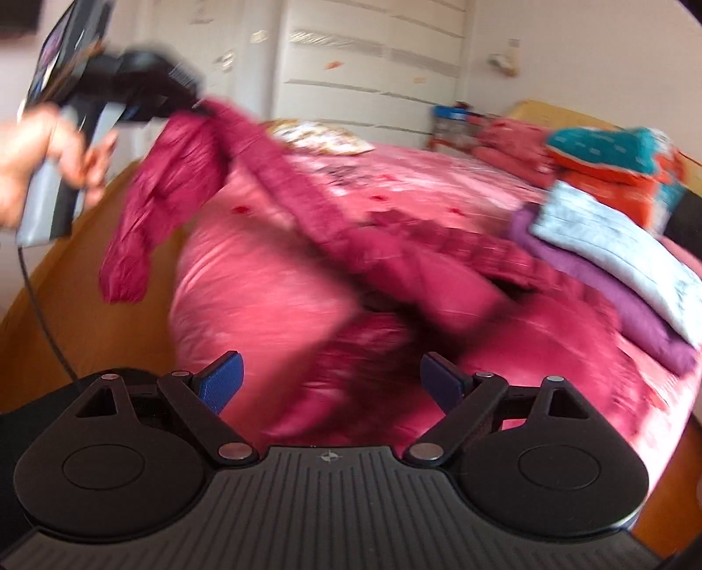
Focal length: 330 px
Which would the camera see as farther away: pixel (199, 140) or pixel (324, 279)?
[A] pixel (199, 140)
[B] pixel (324, 279)
Answer:
B
Which would the camera see as farther away: pixel (154, 82) or pixel (248, 468)?
[A] pixel (248, 468)
[B] pixel (154, 82)
Answer:
B
Which would the camera see as farther away: pixel (344, 140) or pixel (288, 25)?
[A] pixel (344, 140)
[B] pixel (288, 25)
Answer:
B
What's the camera depth reading for pixel (273, 13)?
[A] 90 cm
[B] 179 cm
Answer:
B
